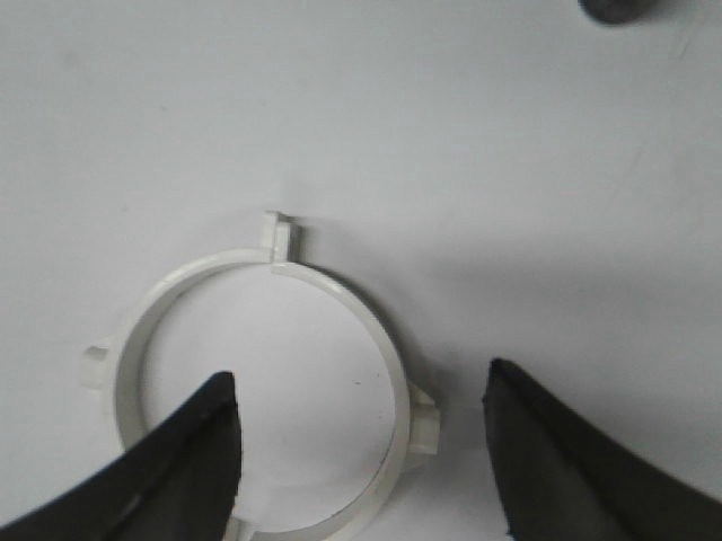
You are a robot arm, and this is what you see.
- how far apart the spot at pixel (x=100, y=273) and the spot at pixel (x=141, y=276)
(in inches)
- Around 0.7 inches, point to point.
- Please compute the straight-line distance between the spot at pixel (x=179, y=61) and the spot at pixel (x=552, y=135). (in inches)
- Around 6.5 inches, point to point.
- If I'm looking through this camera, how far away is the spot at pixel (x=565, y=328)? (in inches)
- It's roughly 9.1 inches from the lens.
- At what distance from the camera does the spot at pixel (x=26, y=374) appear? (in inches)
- Roughly 9.9 inches.
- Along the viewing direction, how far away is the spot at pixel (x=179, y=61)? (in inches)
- Somewhere near 9.8 inches.
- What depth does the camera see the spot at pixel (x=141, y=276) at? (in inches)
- About 9.8 inches from the camera.
